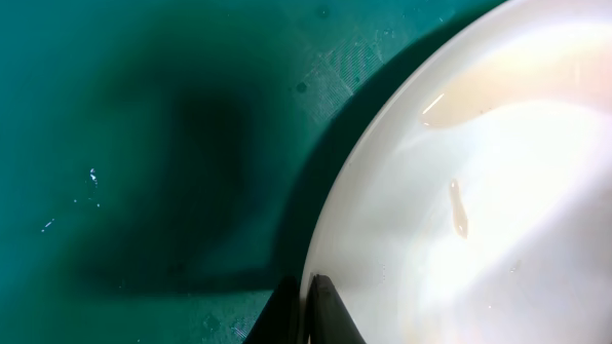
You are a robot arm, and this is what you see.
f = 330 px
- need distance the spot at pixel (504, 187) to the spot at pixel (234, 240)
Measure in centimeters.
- 8.6 centimetres.
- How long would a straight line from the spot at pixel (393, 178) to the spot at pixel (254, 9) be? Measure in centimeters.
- 6.0 centimetres.
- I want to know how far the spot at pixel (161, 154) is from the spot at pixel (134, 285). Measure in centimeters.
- 4.0 centimetres.
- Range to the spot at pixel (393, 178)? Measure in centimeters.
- 9.7 centimetres.
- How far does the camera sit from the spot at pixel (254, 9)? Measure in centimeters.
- 8.8 centimetres.
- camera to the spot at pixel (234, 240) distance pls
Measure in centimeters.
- 9.8 centimetres.
